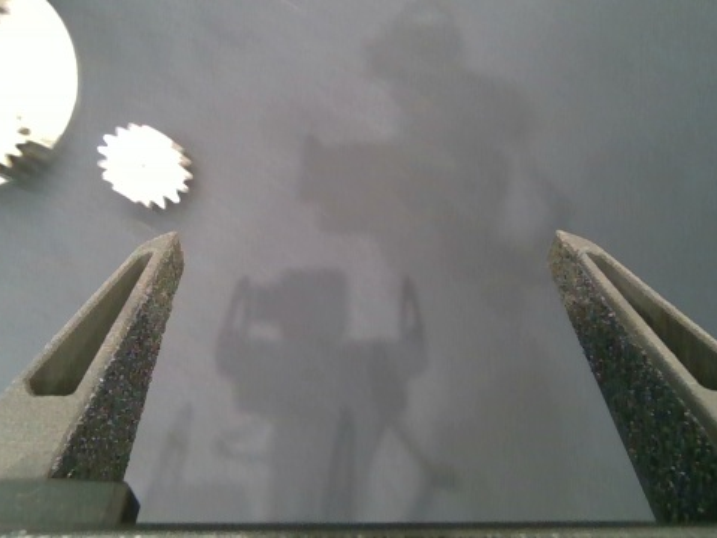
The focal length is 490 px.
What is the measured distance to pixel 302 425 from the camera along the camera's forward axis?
305 millimetres

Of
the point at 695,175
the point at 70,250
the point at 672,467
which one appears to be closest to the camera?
the point at 672,467

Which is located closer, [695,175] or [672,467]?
[672,467]

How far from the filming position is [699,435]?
0.076m

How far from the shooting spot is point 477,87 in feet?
1.034

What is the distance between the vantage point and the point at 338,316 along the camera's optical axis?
0.307 m

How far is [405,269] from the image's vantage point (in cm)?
31.1

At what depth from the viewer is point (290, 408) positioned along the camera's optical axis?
0.304 meters

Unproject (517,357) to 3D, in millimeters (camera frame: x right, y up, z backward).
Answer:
(101, -57, -318)

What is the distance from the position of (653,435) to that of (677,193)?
0.970 ft

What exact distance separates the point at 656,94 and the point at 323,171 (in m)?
0.221

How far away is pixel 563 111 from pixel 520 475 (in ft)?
0.772

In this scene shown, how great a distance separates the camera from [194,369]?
0.976 ft

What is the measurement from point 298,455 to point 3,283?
21.4 cm

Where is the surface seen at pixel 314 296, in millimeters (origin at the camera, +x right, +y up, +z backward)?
(-29, -17, -305)

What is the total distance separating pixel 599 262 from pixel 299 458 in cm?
24.5

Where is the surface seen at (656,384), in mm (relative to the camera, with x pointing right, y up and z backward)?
(50, -20, -86)

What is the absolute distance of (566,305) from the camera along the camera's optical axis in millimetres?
121

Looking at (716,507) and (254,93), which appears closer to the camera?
(716,507)

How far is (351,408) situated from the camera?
1.011 feet

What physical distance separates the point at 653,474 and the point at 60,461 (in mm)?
98

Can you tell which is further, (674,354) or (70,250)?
(70,250)

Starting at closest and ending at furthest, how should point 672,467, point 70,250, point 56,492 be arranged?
point 56,492 < point 672,467 < point 70,250
